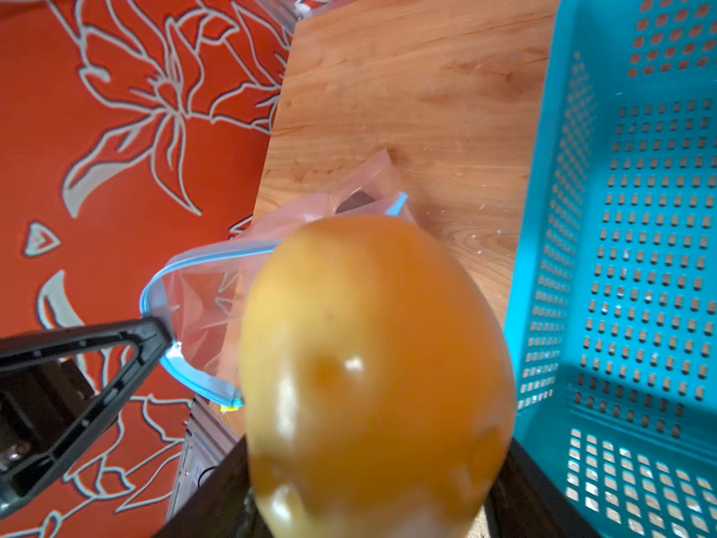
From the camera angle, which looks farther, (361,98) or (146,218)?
(146,218)

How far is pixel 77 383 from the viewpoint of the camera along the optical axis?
0.17 metres

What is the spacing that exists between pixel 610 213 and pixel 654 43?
0.12 m

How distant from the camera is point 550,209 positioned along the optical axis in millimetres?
207

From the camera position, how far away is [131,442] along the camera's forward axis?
568mm

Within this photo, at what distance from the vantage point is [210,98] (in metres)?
0.55

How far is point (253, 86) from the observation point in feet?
1.96

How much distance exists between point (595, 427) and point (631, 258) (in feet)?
0.45

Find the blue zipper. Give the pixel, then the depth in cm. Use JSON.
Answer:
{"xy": [197, 375], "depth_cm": 17.2}

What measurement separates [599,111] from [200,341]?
36.3 centimetres

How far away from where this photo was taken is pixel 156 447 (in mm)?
604

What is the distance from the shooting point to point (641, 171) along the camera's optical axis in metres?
0.24

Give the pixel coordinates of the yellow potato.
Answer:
(376, 364)

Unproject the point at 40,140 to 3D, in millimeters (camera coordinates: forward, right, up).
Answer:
(409, -407, 156)

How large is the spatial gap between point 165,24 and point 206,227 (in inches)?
11.92

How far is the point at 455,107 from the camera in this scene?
36.0cm

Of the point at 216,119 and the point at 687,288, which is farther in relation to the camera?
the point at 216,119

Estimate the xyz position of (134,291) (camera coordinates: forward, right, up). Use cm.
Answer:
(52.5, -36.9, -3.3)

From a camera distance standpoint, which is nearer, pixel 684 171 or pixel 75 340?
pixel 75 340
